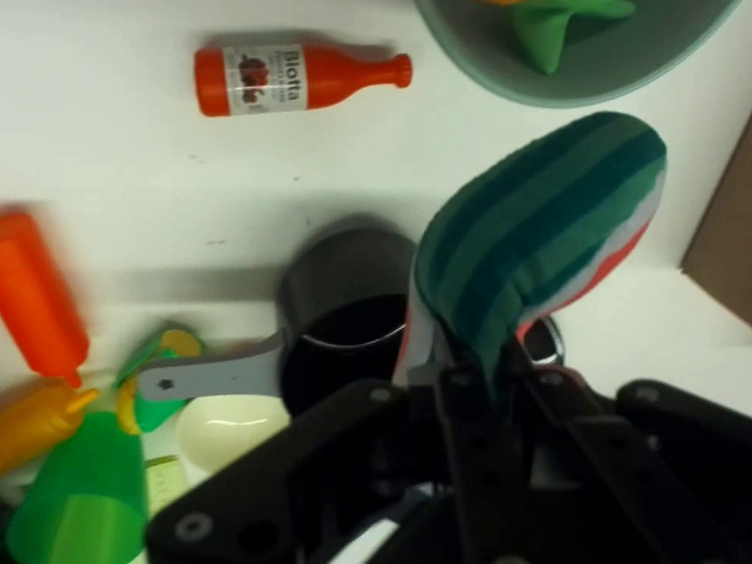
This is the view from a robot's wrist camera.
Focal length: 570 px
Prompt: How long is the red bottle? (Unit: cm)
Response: 10.9 cm

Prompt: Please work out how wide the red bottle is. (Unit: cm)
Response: 3.2 cm

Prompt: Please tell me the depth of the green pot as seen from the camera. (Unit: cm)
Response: 26.4 cm

